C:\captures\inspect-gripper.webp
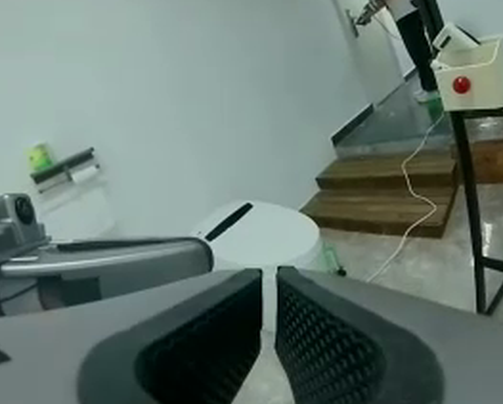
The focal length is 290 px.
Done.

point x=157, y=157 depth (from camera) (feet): 4.7
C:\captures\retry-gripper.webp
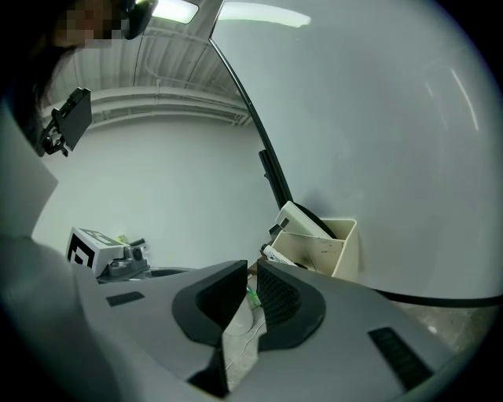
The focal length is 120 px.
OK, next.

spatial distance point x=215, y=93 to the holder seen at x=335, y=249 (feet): 7.0
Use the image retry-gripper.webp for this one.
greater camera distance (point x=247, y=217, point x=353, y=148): point x=247, y=217
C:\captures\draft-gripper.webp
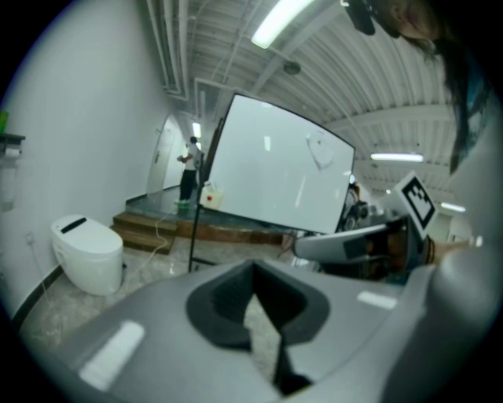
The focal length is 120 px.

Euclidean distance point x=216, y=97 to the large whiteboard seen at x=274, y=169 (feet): 8.3
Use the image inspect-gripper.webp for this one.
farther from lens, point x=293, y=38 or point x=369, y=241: point x=293, y=38
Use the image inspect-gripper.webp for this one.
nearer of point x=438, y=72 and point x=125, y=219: point x=438, y=72
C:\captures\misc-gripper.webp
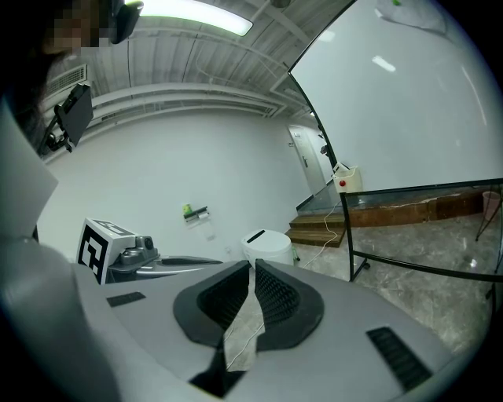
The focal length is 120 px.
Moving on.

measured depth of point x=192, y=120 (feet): 4.7
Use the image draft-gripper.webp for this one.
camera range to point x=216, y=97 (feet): 6.6
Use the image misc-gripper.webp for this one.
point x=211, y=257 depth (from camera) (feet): 4.5
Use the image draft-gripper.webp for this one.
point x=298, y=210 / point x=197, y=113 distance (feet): 11.1
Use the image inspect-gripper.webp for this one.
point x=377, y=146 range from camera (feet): 6.7
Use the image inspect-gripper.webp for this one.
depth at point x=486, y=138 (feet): 4.4
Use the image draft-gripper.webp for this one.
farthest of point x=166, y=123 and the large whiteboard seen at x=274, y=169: point x=166, y=123
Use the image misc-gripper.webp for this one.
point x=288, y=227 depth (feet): 7.2
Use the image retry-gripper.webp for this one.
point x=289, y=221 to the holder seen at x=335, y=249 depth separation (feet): 0.2
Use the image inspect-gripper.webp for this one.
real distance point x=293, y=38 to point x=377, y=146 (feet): 3.5
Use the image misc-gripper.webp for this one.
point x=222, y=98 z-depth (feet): 4.7
